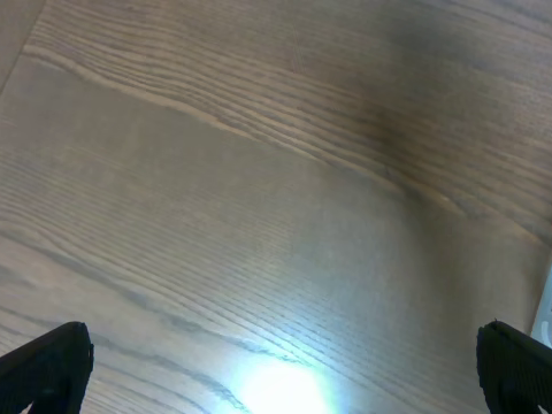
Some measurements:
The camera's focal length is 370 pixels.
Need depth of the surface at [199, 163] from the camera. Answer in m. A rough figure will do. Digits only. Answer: 0.39
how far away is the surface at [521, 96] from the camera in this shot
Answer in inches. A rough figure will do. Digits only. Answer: 14
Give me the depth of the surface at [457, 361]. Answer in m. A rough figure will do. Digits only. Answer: 0.33
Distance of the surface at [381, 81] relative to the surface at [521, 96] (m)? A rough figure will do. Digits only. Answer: 0.14
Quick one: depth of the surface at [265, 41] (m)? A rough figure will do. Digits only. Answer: 0.40
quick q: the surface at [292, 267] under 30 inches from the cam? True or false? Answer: True
